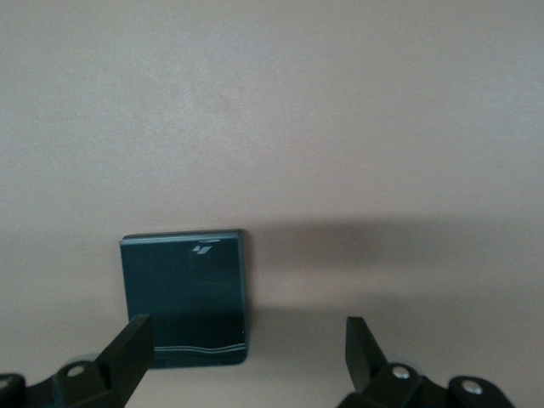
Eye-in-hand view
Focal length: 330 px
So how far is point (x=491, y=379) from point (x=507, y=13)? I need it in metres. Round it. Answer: 0.23
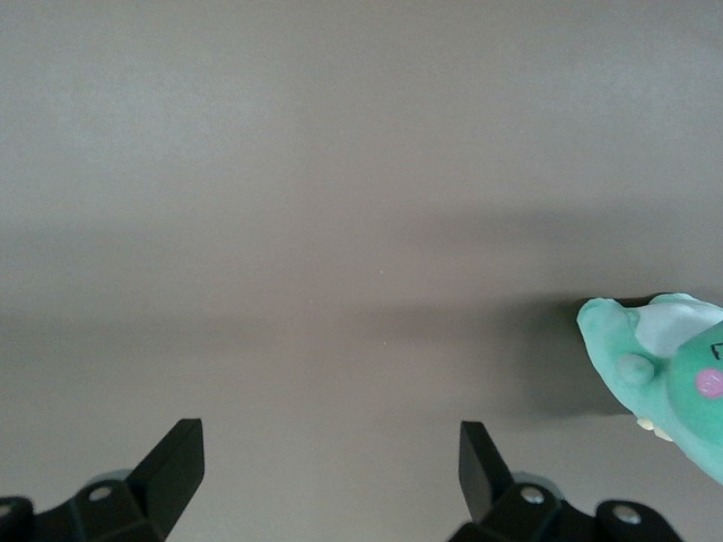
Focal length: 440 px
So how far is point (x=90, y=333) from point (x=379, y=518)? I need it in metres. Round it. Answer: 0.35
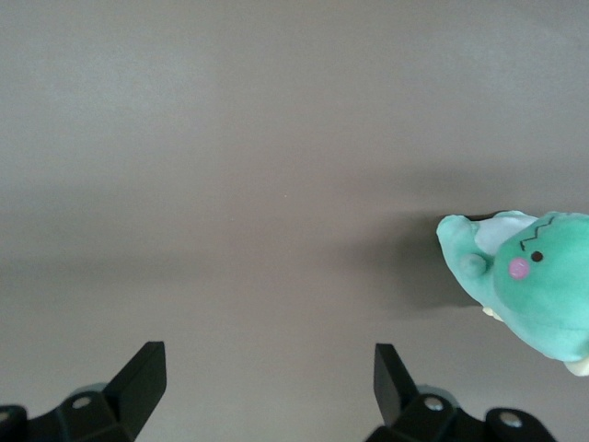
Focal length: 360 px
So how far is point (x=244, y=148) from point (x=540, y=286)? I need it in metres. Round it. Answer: 0.31
